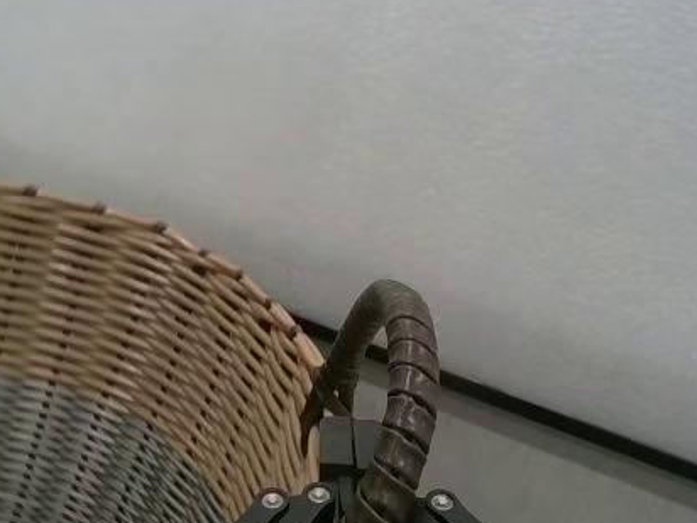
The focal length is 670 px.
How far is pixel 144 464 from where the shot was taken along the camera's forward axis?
1.229 ft

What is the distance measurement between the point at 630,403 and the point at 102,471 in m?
0.341

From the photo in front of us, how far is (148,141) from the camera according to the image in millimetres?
502

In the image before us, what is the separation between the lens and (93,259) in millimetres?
376

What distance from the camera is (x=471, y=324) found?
0.472m

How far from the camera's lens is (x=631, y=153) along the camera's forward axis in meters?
0.431

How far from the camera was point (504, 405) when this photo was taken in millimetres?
472

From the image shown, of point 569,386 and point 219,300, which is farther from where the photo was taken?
point 569,386

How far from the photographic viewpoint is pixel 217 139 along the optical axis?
491 millimetres

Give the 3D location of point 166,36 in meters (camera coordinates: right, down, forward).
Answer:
(-0.135, -0.168, 0.487)

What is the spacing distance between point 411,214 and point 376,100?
0.082 meters

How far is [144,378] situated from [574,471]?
31.0cm

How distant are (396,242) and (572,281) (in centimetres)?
12.0

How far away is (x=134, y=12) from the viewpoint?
48.9 centimetres

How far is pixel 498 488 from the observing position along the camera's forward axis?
50.1 cm

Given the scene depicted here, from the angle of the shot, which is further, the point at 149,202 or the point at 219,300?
the point at 149,202

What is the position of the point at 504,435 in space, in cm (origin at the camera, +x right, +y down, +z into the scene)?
(11.3, 12.7, 49.4)

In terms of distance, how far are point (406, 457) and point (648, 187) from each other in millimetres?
361

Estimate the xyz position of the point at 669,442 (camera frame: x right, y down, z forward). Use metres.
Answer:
(0.213, 0.120, 0.457)

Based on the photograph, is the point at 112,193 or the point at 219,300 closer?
the point at 219,300

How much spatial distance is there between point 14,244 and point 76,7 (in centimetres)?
23.3
